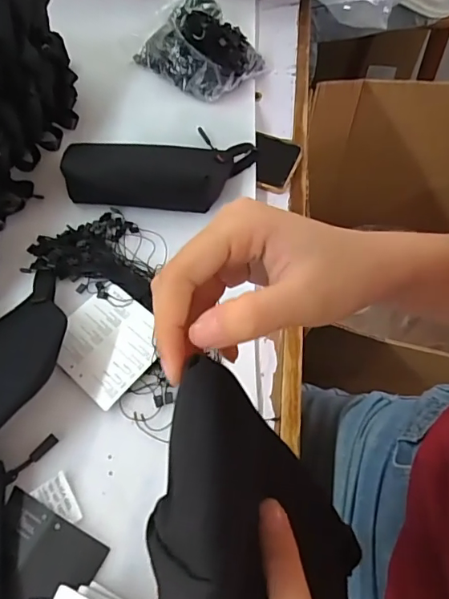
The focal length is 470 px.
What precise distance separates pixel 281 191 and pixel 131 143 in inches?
7.31

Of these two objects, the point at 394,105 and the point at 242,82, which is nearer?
the point at 242,82

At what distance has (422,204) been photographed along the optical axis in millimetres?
1146

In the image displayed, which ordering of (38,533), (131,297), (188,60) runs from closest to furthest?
(38,533)
(131,297)
(188,60)

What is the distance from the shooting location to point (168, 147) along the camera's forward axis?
1.777 ft

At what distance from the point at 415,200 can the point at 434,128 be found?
21.1 cm

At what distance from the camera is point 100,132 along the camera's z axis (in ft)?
1.848

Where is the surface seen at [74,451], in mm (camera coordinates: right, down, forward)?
(-124, 125, 410)

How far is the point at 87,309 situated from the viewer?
47.4cm

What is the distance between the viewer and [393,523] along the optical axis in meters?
0.357

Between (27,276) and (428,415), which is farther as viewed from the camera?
(27,276)

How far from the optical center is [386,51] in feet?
4.991

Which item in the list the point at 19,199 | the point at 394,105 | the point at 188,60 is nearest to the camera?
the point at 19,199

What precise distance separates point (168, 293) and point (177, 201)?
0.326 meters

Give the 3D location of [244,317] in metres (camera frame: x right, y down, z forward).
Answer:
(0.008, 0.006, 0.187)

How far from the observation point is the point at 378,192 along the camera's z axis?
1119 mm

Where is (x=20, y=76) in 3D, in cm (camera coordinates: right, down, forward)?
(-22.7, -24.8, 51.3)

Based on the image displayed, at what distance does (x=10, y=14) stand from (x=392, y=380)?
2.168 ft

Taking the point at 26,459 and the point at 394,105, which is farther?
the point at 394,105

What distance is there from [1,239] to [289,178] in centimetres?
32.9

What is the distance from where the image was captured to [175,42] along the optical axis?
59.3 cm

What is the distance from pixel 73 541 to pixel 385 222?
1.044 meters

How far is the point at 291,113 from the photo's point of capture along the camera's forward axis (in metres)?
0.613
